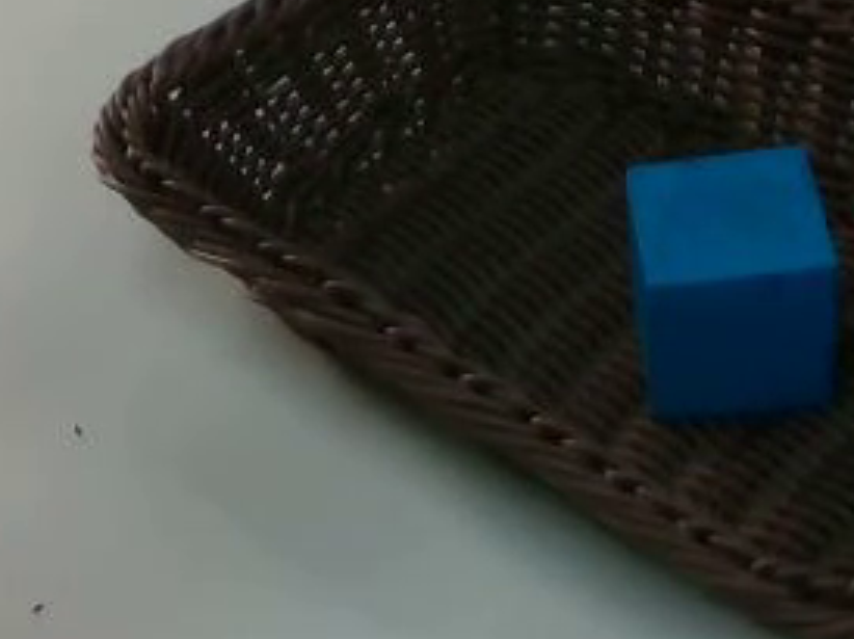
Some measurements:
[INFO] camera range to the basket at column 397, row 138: 59.9 centimeters.
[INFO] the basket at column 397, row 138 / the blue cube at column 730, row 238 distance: 15.3 centimeters.
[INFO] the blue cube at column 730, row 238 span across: 5.0 centimeters.
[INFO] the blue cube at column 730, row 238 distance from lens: 48.7 centimeters.
